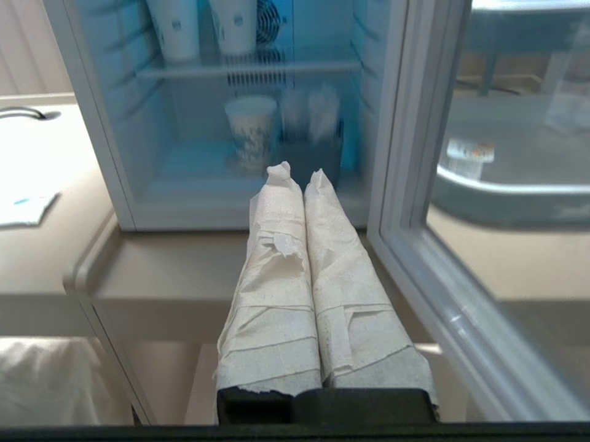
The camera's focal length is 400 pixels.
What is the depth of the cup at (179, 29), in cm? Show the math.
Actual size ≈ 5.8 cm
Opposite edges: (156, 31), (198, 29)
Size in the image = √((198 − 156)² + (31 − 29)²) = 42 px
Distance from the camera = focal length × actual size / size in the image = 400 × 5.8 / 42 = 55.2 cm
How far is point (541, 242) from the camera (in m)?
0.526
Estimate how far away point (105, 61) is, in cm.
46.5
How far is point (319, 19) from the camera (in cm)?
59.2
